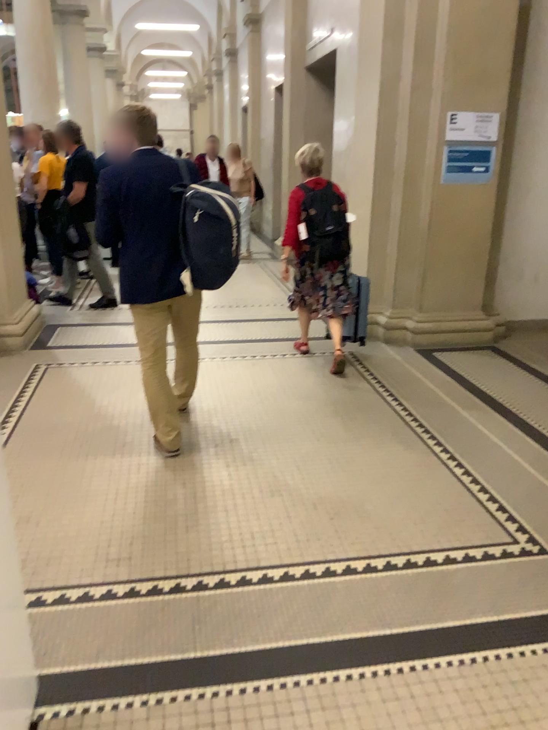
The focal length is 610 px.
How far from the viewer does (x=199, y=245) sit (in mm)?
2852

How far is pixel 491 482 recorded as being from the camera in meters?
2.94

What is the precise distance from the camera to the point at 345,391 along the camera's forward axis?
410cm

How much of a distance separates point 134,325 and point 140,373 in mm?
1009

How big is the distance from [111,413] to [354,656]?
7.38ft

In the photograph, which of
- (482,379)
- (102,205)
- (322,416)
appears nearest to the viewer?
(102,205)

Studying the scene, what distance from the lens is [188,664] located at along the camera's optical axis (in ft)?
6.11

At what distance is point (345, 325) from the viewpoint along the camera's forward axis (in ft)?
14.7

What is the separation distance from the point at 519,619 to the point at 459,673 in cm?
35

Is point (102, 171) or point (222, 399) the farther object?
point (222, 399)

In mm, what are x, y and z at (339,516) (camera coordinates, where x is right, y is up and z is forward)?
(281, -669, 2654)

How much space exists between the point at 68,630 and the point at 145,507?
0.74 m

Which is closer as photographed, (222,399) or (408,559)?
(408,559)

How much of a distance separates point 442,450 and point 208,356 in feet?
6.93

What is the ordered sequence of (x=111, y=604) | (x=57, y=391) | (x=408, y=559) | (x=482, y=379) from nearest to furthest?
(x=111, y=604), (x=408, y=559), (x=57, y=391), (x=482, y=379)

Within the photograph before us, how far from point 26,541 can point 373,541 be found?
140cm

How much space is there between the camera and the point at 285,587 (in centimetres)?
222

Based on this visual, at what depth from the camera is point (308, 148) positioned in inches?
165

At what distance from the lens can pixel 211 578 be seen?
2.26 meters

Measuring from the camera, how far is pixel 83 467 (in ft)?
9.94

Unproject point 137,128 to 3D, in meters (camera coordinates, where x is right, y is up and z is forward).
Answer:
(-0.66, 1.12, 2.89)

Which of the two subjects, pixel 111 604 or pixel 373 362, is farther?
pixel 373 362

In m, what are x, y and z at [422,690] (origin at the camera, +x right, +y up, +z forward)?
(0.43, -0.97, 1.79)
